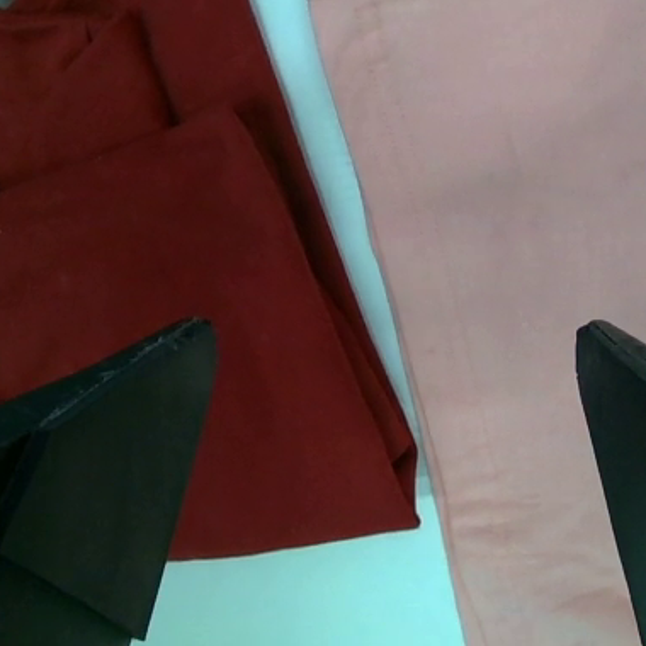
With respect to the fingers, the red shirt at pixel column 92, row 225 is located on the left.
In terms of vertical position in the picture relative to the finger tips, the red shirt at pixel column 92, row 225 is further up.
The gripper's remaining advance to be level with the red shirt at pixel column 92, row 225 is 9 cm.
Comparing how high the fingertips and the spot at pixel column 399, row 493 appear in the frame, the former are higher.
